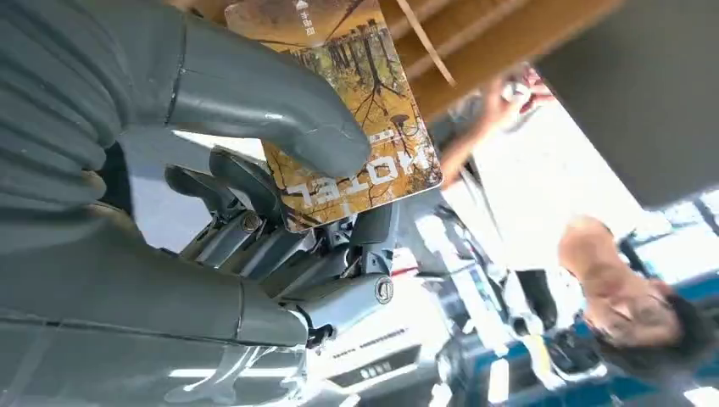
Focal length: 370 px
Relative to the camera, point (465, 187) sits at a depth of 972 mm.
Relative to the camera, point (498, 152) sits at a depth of 851 mm.
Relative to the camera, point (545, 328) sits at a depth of 1705 mm.
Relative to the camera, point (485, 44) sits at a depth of 191 mm.
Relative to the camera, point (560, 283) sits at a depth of 1729 mm.
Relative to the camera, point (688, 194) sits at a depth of 167 mm.
